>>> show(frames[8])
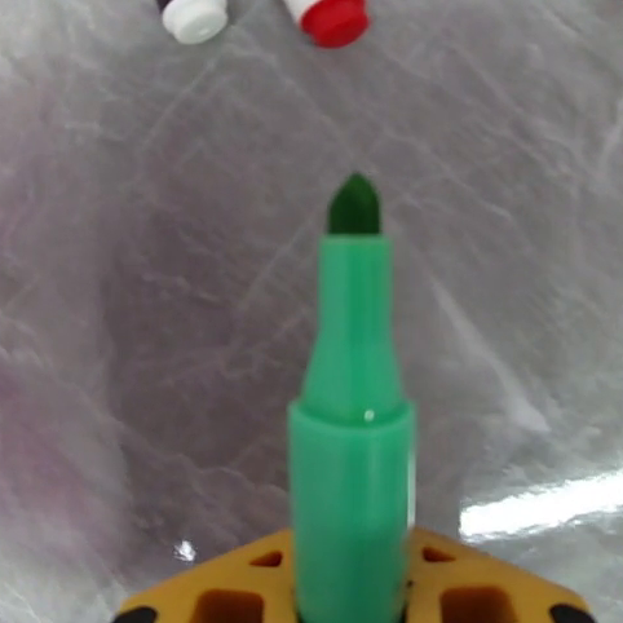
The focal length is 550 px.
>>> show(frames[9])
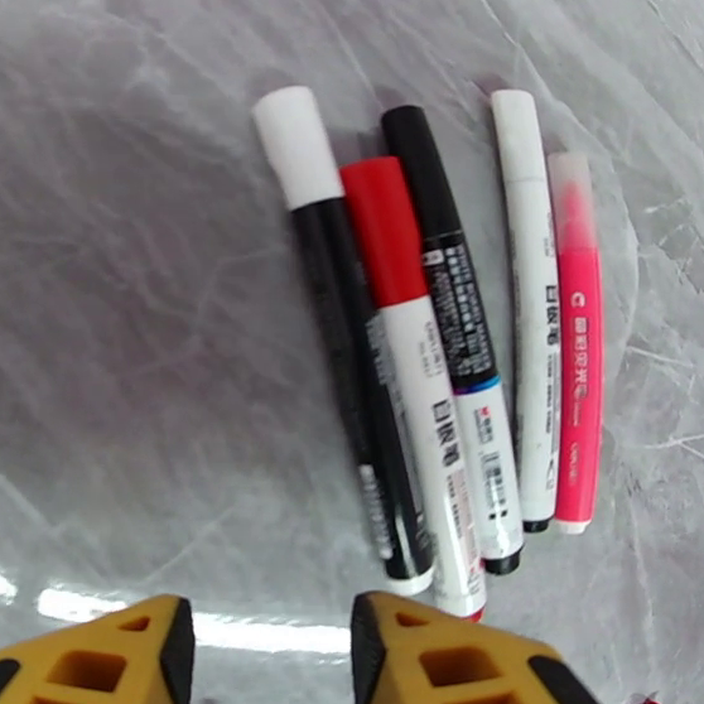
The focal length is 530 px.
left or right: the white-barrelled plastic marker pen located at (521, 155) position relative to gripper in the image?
Right
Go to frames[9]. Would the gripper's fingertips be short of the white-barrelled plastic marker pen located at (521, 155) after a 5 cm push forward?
Yep
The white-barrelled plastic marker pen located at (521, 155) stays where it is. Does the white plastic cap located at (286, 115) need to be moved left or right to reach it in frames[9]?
Right
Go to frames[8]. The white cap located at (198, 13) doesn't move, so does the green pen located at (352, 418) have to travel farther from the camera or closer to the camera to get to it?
Farther
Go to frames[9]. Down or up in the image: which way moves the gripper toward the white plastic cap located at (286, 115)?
Up
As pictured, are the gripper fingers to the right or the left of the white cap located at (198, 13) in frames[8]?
Right
